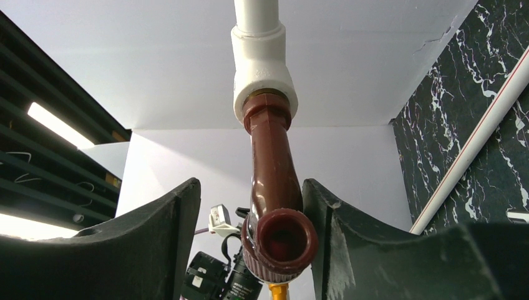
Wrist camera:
To bring the tool in line with the dark brown plastic tap, nudge it right.
The estimated depth of the dark brown plastic tap from the camera is 10 centimeters.
